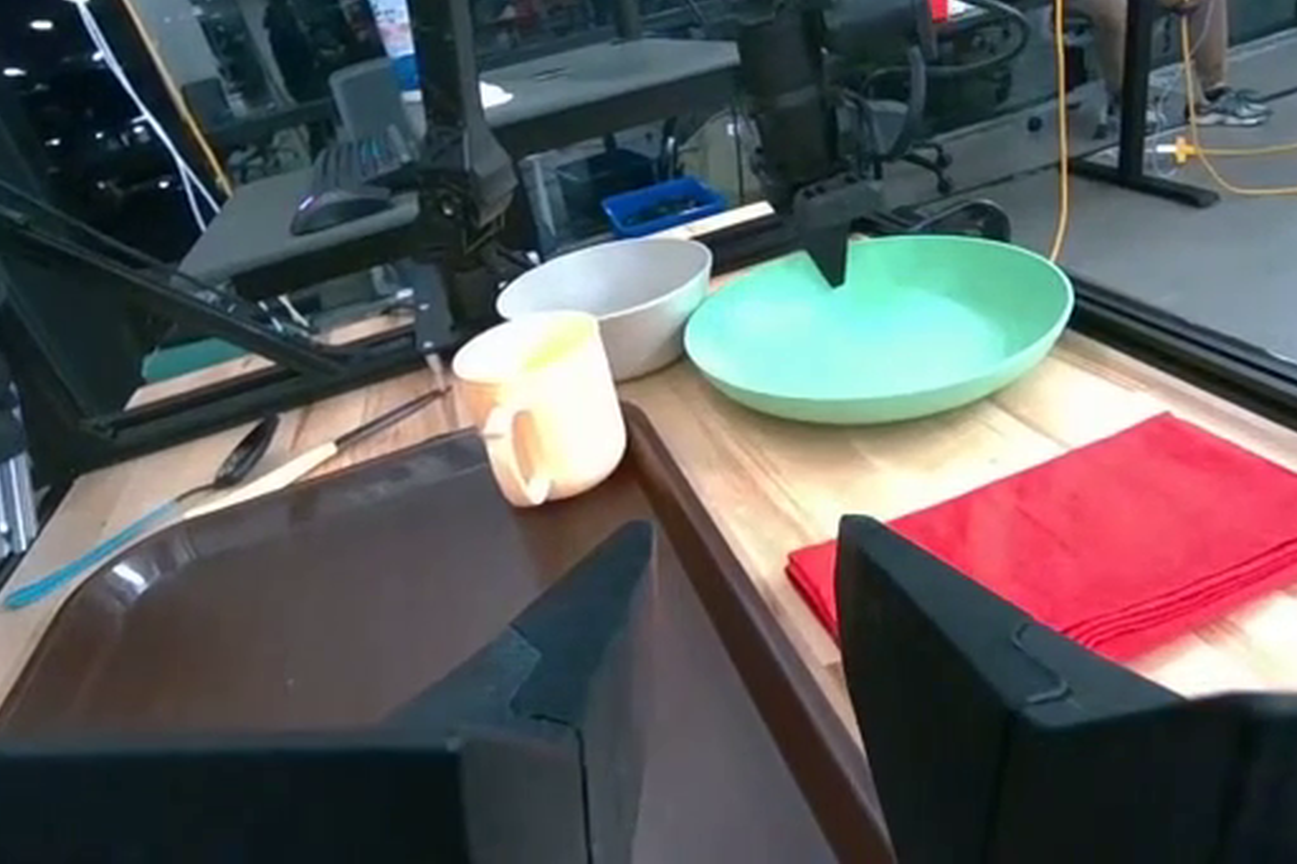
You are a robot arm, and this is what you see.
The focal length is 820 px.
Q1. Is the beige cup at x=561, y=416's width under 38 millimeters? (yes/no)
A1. no

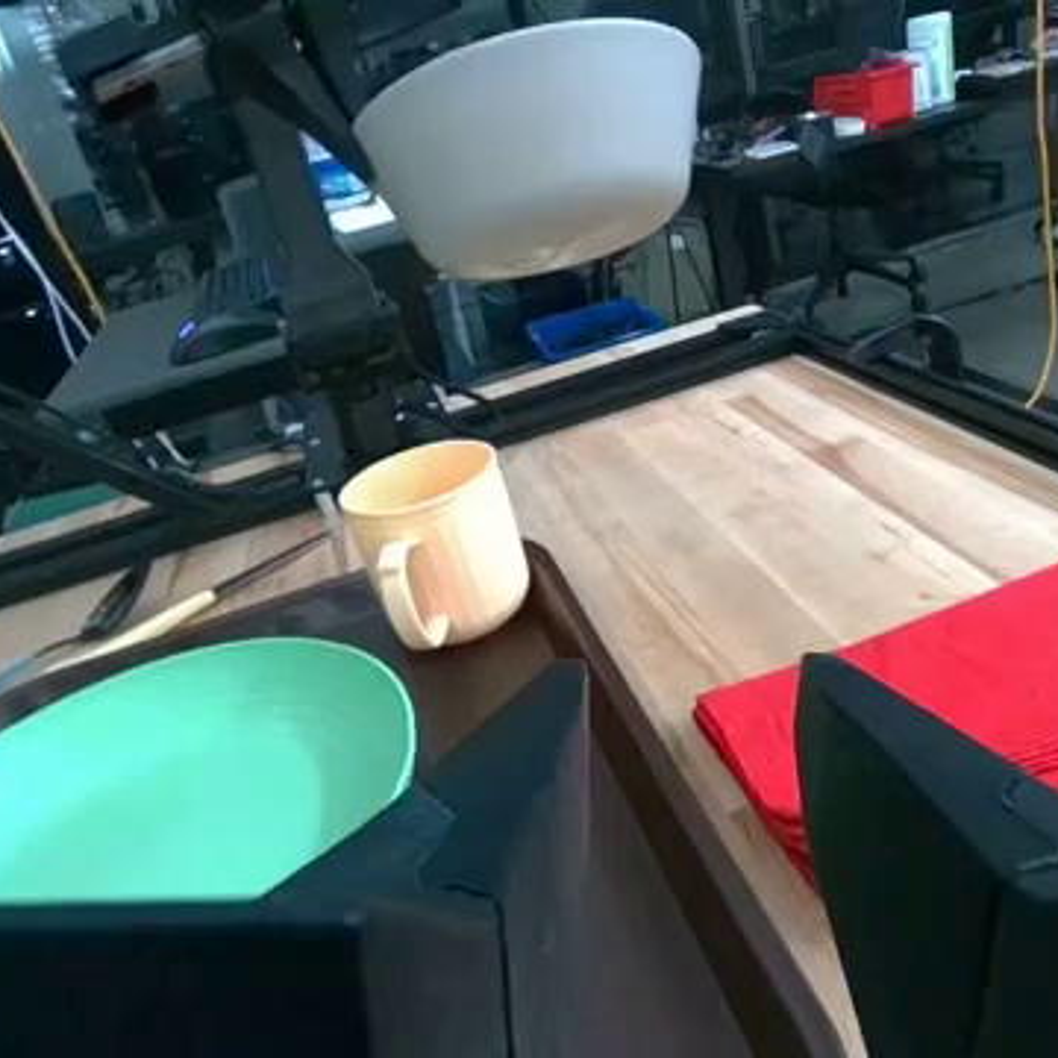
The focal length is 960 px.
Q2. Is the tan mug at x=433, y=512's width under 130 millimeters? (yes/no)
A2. yes

